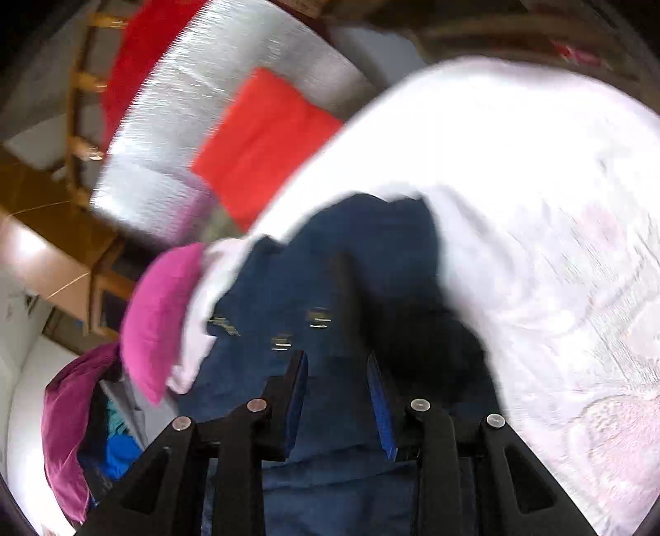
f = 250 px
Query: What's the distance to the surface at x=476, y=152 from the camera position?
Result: That's 18.5 centimeters.
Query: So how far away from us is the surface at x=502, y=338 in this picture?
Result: Around 12.4 centimeters.
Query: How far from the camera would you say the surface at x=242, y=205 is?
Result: That's 62.2 centimeters.
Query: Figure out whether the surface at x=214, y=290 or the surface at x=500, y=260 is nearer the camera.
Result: The surface at x=500, y=260 is the nearer one.
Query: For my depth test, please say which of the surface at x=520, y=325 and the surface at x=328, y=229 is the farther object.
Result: My answer is the surface at x=328, y=229.
